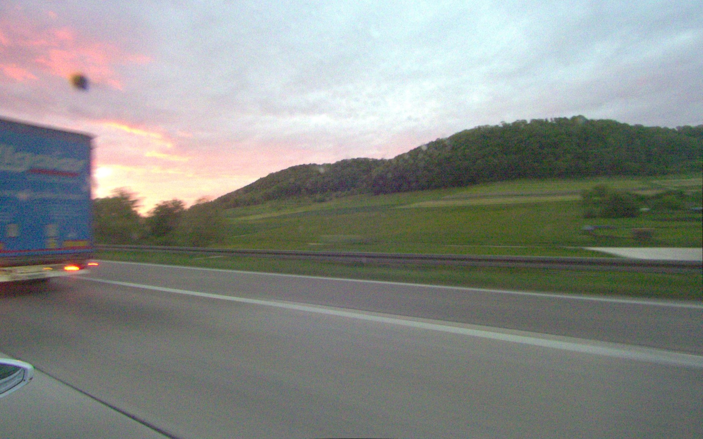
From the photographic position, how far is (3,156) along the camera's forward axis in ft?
24.2

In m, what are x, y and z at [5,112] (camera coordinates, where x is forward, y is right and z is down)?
(7.41, -7.15, -2.25)

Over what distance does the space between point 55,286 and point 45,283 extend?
1.14 metres

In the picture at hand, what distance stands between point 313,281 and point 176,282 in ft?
12.6

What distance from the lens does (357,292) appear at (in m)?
8.34

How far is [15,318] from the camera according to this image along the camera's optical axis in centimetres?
613

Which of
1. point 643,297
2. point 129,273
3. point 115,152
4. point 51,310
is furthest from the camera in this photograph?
point 129,273

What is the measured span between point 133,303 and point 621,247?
7287 centimetres

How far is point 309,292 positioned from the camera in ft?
27.3

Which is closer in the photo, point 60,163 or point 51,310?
point 51,310

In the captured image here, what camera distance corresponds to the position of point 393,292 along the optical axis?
8.35 meters

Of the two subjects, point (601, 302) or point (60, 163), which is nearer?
point (601, 302)

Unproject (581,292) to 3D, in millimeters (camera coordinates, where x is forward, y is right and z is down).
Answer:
(8312, 5323, 1475)

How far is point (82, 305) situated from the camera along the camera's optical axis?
713cm

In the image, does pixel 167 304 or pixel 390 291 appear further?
pixel 390 291

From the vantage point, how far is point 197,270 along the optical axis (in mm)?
13208

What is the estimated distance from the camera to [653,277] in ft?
28.1

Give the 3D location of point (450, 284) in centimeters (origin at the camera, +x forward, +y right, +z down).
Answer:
(980, 268, 153)

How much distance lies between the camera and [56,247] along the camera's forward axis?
815 cm

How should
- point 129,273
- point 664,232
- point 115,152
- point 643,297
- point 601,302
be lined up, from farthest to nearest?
1. point 664,232
2. point 129,273
3. point 115,152
4. point 643,297
5. point 601,302

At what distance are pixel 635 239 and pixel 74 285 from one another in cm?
7819

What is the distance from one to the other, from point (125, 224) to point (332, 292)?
83.5 ft

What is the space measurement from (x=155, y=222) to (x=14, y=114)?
7530cm
